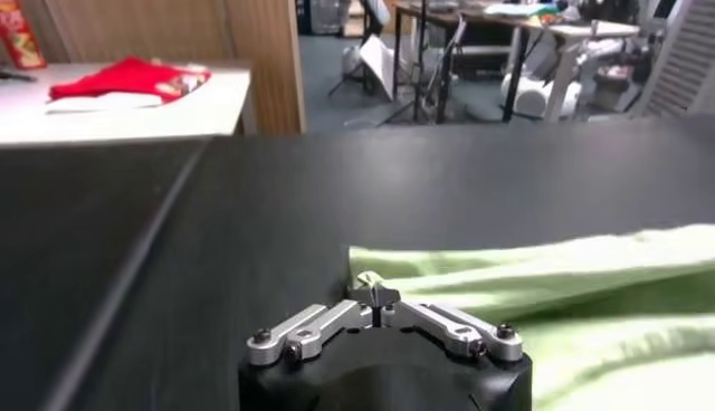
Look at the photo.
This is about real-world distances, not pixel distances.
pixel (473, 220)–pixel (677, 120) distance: 54 centimeters
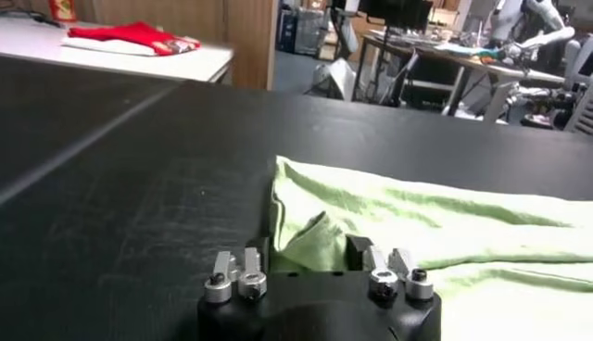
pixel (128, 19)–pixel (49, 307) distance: 134 centimeters
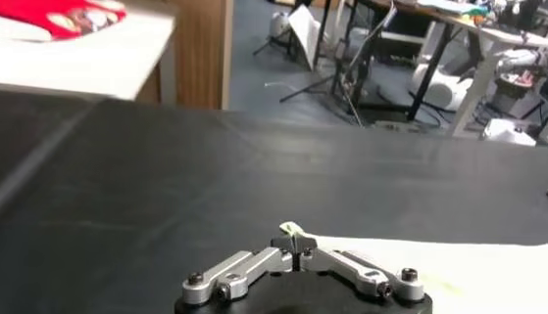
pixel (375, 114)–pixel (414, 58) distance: 186 centimeters
